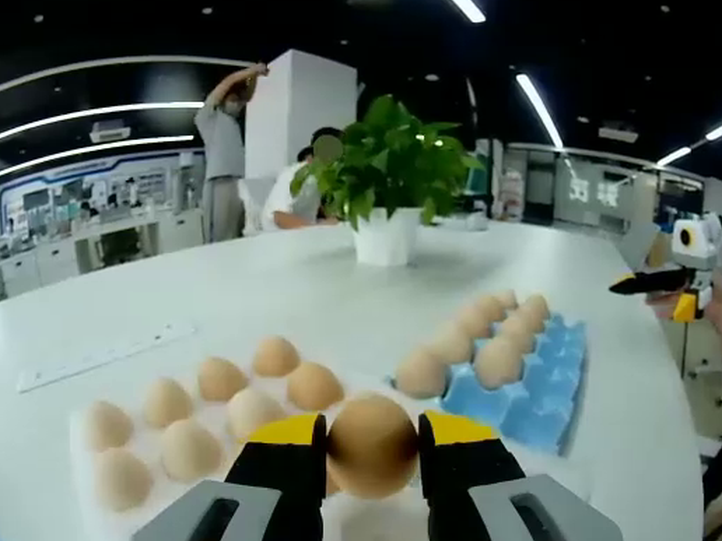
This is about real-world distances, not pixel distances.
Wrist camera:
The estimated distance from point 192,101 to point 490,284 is 513.6 centimetres.
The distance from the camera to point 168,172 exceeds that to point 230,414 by 456.6 centimetres.
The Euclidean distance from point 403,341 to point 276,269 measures 37.6 centimetres.
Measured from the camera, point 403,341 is 33.8 centimetres away.
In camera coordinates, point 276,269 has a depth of 62.2 centimetres.
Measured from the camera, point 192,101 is 366.2 centimetres away.
